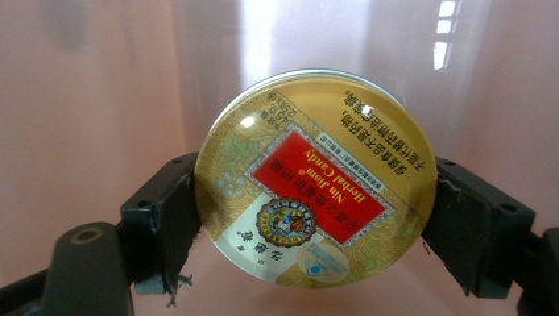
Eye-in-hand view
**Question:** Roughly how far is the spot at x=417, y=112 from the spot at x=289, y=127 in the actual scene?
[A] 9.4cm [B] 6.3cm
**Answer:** A

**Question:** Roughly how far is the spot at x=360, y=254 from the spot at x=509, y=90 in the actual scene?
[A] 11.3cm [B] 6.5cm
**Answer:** A

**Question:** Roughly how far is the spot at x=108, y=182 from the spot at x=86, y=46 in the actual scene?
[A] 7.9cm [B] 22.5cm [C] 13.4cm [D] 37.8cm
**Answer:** A

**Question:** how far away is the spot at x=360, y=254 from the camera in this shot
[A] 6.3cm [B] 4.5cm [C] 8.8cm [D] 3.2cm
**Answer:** C

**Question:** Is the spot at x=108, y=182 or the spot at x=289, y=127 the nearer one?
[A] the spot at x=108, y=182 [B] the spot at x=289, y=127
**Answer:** B

